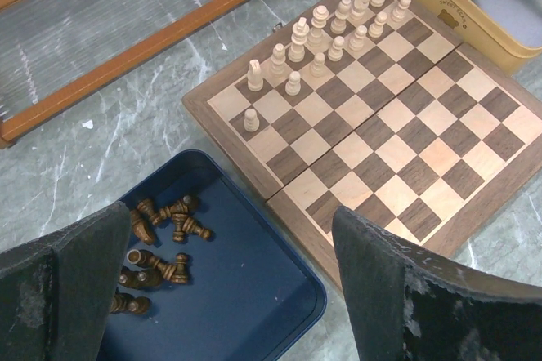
Please find the distance between the navy tray near x=266, y=295 and the gripper's fingertips.
21.0cm
